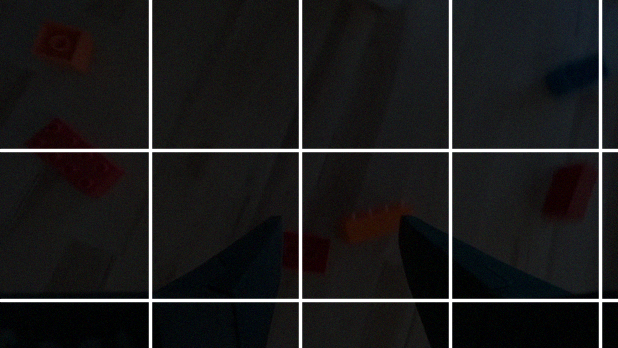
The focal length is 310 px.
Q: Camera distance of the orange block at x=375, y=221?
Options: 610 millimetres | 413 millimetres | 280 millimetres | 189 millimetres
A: 280 millimetres
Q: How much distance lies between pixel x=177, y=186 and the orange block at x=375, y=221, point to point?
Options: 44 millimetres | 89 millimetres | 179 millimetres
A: 179 millimetres
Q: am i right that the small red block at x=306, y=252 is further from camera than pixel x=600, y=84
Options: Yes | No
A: No
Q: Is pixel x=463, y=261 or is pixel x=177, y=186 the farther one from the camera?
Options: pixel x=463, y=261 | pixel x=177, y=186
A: pixel x=177, y=186
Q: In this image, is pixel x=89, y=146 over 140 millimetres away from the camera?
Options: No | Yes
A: Yes
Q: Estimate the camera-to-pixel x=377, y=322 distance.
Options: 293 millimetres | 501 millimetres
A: 293 millimetres
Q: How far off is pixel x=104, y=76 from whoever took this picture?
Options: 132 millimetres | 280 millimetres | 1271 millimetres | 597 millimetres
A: 280 millimetres
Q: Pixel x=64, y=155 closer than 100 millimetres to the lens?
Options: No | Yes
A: No
